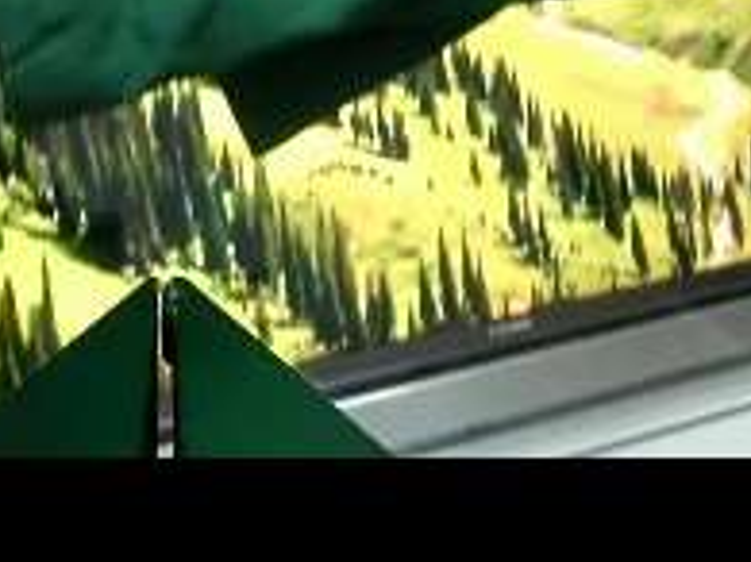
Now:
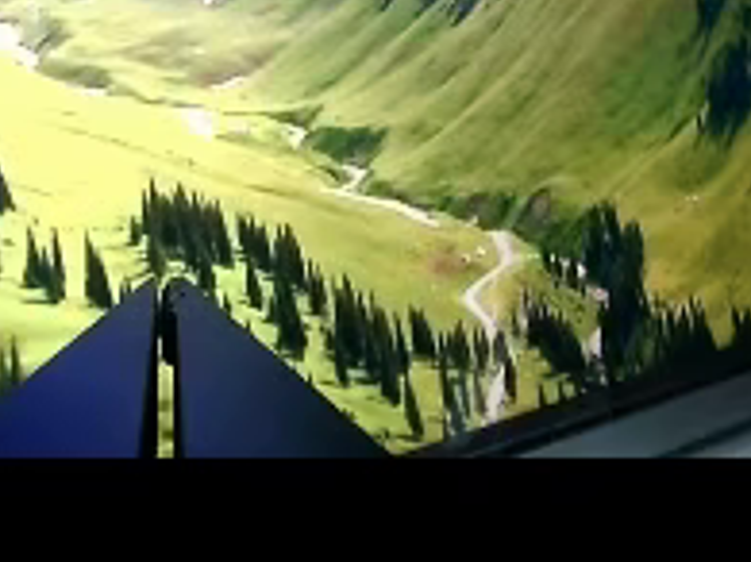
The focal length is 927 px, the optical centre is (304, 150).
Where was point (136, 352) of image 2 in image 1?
on the gripper
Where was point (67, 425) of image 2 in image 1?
on the gripper
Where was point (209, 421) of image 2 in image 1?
on the gripper
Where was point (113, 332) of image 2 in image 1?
on the gripper
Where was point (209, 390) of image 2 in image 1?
on the gripper
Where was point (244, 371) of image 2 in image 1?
on the gripper
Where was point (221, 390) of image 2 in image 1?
on the gripper
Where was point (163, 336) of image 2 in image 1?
on the gripper
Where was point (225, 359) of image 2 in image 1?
on the gripper
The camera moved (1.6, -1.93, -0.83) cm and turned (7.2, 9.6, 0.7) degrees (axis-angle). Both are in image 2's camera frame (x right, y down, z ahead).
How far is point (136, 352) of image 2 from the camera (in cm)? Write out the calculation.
Same point in image 1: it moves with the camera, so can't triangulate
Depth by eye ≈ 12.8 cm
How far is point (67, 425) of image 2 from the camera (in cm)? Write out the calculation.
Same point in image 1: it moves with the camera, so can't triangulate
Depth by eye ≈ 10.5 cm
